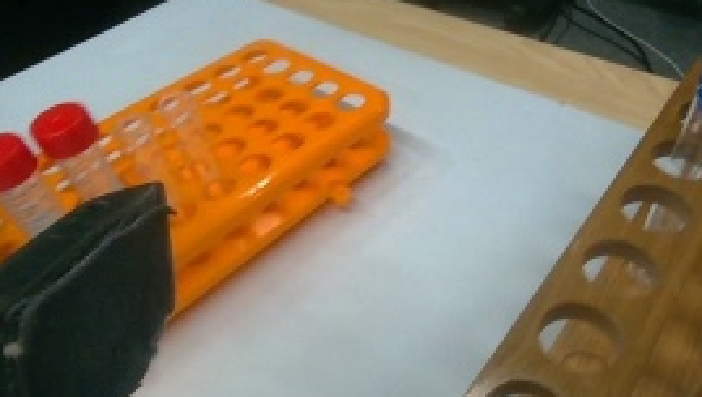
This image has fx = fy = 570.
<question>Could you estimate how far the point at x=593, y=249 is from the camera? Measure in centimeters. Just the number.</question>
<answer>18.0</answer>
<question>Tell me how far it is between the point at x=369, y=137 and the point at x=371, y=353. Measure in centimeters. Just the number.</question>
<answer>13.0</answer>
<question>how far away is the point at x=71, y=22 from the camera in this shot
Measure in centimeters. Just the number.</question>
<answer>104.9</answer>
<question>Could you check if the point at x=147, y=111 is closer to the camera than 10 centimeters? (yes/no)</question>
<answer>no</answer>
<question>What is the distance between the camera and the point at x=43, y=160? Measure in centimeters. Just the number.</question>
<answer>31.3</answer>
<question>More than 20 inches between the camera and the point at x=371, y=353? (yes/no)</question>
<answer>no</answer>
